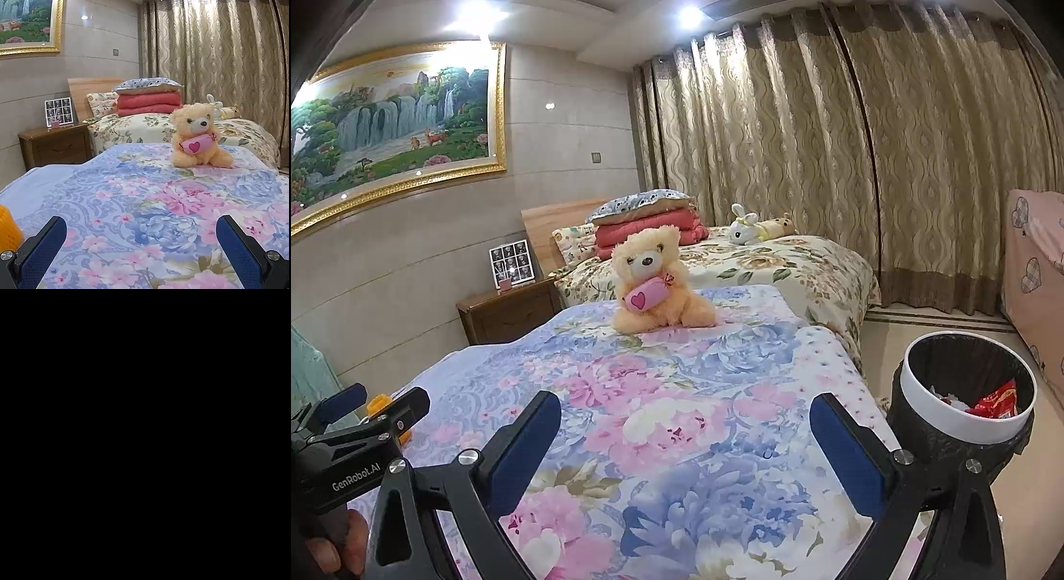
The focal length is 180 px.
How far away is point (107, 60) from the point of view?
2037mm

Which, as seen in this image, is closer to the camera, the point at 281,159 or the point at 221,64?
the point at 281,159

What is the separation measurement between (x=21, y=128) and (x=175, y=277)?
1.652m

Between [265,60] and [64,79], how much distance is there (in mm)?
2092

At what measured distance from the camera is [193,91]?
2.108 metres

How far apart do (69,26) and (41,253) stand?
2.101 metres

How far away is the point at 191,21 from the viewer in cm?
187.9

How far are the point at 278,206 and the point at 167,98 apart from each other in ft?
4.267

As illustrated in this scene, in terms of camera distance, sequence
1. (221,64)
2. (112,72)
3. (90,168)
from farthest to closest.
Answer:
(112,72) → (221,64) → (90,168)

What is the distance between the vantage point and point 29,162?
1257 millimetres

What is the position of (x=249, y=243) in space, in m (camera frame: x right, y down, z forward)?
(0.052, 0.047, 0.069)

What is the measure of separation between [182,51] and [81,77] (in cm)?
123.4

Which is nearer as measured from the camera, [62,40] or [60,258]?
[60,258]

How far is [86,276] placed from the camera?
0.191m

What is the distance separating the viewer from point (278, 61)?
1412 mm

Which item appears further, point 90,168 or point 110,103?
point 110,103

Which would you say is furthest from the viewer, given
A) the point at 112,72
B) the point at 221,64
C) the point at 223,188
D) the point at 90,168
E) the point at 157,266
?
the point at 112,72

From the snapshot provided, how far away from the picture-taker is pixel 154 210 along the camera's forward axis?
34.3 centimetres

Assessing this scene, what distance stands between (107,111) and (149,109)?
46.5 cm

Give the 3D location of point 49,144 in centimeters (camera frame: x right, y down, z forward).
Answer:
(-70.5, -1.8, 123.2)

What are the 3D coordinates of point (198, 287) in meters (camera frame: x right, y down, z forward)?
(0.071, 0.177, 0.171)

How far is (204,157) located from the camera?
53.5 cm

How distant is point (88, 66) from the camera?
183.2cm
